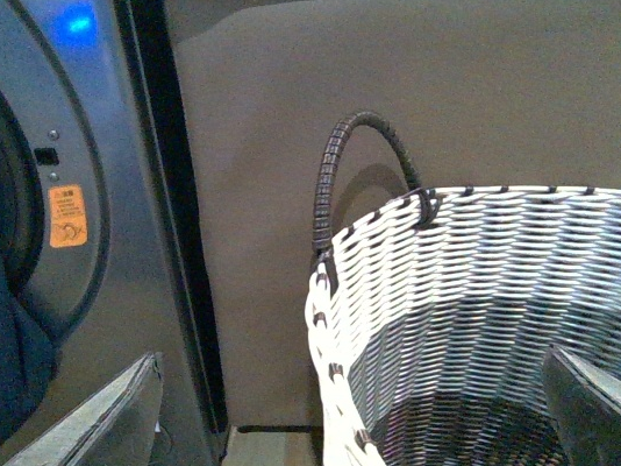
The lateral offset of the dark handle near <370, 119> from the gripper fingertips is forty millimetres right.
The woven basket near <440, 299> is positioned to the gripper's right.
